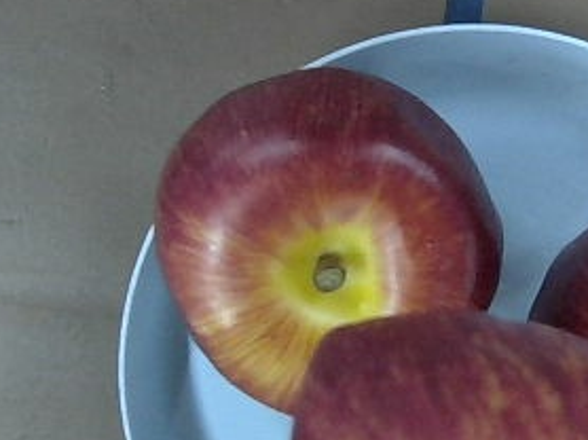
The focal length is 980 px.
**What's the depth to the surface at column 278, row 64 (mm)?**
266 millimetres.

**From this vantage point, how far off is the surface at column 225, row 49 (mm)?**
267 millimetres.

**In this image, which is closer: the surface at column 111, row 364 or the surface at column 240, row 367?**
The surface at column 240, row 367.

**Estimate the distance from the camera to the surface at column 182, row 106. In mm, please.**
271 millimetres.

**please estimate depth for the surface at column 117, row 62
In mm, please.**
271 millimetres.

**Checking: how far is the surface at column 428, row 34 from my camera right now (mm)?**
237 millimetres.

**distance the surface at column 428, row 34 and the surface at column 182, row 106
In mm, please.**
72 millimetres.

